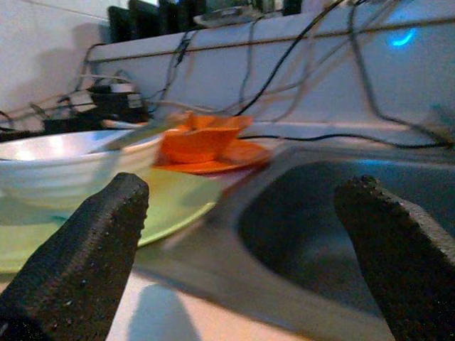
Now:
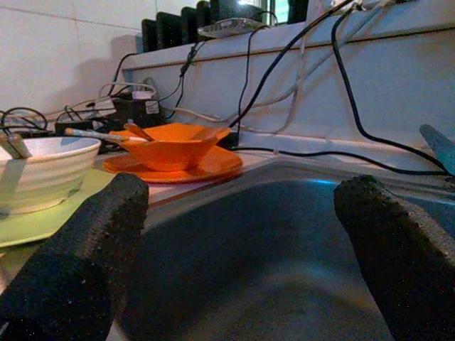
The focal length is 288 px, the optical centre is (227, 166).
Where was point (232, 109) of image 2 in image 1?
[229, 99]
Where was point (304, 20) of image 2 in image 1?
[300, 11]
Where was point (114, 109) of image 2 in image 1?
[93, 104]
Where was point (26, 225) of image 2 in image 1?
hidden
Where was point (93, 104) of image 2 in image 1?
[67, 99]
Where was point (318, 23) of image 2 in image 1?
[325, 13]
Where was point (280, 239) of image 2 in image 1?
[311, 219]
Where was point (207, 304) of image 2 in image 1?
hidden
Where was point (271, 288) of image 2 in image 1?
[308, 265]
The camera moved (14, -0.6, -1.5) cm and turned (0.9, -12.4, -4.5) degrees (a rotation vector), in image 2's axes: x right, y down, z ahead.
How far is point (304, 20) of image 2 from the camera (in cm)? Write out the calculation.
Match in image 1: (300, 11)
Lens distortion: small
With the camera's turn undone = (300, 11) rotated by (-0.9, 12.4, 4.5) degrees = (384, 13)
Parallax in x = 384 - 304 = 80 px
Pixels from centre = 384 - 227 = 157 px
Depth = (focal length * move right - pixels from centre * move ahead) / parallax = (288 * 14 - 157 * (-1.5)) / 80 = (4032 - (-235.5)) / 80 = 4267.5 / 80 = 53.3 cm
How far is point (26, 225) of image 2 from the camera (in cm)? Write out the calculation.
Match in image 1: hidden, so can't triangulate
Depth ~ 26.5 cm
